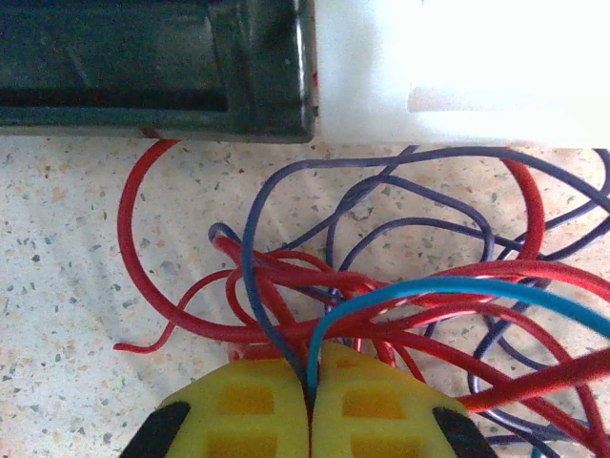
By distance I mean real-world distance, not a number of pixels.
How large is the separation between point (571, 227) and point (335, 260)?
2.37 inches

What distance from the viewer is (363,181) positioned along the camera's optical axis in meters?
0.10

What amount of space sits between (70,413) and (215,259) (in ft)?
0.21

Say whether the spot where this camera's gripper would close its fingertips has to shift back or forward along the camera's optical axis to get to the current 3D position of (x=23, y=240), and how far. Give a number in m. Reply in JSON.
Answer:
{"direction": "forward", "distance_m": 0.019}

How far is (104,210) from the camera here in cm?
10.8

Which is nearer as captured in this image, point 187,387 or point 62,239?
point 187,387

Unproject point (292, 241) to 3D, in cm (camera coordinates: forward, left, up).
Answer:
(10.2, 0.4, -0.4)

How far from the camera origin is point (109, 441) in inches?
4.25

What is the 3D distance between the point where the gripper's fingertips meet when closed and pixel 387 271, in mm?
31

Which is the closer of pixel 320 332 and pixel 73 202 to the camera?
pixel 320 332

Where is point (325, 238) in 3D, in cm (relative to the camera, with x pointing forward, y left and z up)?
(10.1, -0.6, -0.3)

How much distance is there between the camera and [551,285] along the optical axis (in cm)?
9.4

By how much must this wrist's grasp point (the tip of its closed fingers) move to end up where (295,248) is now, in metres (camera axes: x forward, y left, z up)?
(0.008, 0.004, 0.029)

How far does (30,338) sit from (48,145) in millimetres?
59

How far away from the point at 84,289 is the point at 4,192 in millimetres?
40

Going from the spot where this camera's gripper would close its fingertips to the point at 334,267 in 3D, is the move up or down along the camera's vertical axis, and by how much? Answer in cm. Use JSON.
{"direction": "up", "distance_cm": 2.4}

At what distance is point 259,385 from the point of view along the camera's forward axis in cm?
7.0

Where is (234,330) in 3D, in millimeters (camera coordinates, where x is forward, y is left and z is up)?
(75, 14, -21)

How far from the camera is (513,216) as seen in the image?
95mm

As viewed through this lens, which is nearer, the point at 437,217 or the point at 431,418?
the point at 431,418

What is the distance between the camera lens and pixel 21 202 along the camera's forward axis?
0.11m

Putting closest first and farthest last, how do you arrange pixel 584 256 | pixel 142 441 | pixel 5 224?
1. pixel 142 441
2. pixel 584 256
3. pixel 5 224

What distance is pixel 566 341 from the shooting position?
0.304 feet

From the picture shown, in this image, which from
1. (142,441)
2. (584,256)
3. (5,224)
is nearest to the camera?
(142,441)

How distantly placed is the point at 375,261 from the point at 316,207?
0.02m

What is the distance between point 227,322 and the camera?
10.4cm
